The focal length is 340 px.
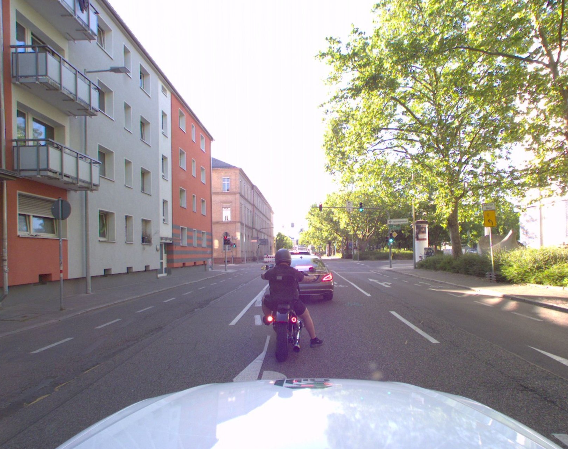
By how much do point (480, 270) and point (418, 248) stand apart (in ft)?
52.0

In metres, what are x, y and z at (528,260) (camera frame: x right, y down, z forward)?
(9.54, 1.40, 12.79)

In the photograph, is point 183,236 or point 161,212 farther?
point 183,236

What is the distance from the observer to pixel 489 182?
75.1 ft

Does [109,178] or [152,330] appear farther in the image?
[109,178]

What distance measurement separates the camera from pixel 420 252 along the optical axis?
103 ft

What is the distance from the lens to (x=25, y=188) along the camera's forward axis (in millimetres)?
10894

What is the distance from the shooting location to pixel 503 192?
22.7m

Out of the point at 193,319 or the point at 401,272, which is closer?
the point at 193,319

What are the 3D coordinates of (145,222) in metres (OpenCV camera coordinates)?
(-7.76, -0.09, 19.47)

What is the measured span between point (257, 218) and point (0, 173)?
55951 millimetres

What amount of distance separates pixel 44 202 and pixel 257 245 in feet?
172

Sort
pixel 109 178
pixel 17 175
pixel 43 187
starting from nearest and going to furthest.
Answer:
pixel 17 175, pixel 43 187, pixel 109 178

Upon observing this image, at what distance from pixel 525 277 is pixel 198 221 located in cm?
2247

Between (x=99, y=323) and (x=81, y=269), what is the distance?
624 cm

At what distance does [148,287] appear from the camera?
51.3 feet

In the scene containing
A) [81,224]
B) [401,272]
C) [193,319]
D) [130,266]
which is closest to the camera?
[193,319]

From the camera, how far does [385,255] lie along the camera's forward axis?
5112 cm

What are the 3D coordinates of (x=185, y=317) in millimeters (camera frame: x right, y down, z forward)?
(-2461, 2317, 8444)

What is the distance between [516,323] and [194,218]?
23838 millimetres

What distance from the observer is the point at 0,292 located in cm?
997

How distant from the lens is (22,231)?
1115 cm

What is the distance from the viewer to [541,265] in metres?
12.4
